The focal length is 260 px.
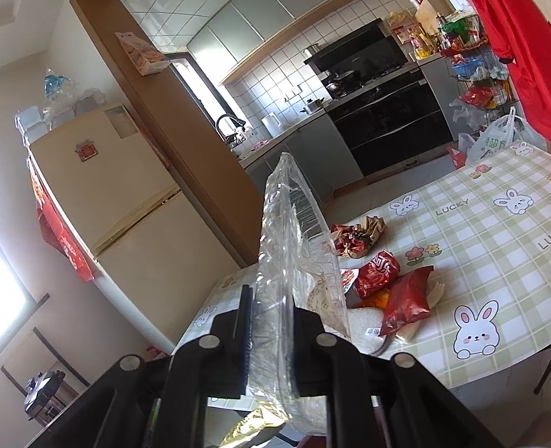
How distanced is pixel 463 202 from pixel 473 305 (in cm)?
30.1

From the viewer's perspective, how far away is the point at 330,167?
2.271m

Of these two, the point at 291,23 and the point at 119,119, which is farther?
the point at 291,23

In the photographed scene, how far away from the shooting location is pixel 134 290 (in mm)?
759

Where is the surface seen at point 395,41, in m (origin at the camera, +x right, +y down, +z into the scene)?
(1.132, -1.686, 1.711)

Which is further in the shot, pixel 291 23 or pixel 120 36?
pixel 291 23

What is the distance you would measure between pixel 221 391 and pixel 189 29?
9.652 ft

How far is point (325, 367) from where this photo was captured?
7.1cm

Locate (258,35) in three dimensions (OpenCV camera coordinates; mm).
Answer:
(-139, -1821, 1972)

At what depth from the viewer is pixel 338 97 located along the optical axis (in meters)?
2.087

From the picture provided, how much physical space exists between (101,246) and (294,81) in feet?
8.186

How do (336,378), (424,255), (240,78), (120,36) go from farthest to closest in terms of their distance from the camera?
(240,78)
(120,36)
(424,255)
(336,378)

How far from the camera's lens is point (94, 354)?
0.990 meters

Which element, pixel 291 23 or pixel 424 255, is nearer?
pixel 424 255

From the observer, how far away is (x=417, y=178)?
1738 millimetres

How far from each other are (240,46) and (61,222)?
7.531ft

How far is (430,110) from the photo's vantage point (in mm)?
1615

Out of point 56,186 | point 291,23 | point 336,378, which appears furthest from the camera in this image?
point 291,23

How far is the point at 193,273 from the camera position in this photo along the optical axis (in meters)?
0.945

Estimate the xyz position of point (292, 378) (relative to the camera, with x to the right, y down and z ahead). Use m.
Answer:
(0.006, 0.050, 0.072)

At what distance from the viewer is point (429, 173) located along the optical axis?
1682mm

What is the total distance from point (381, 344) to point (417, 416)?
34.5 centimetres

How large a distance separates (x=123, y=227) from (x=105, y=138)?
36.6 cm
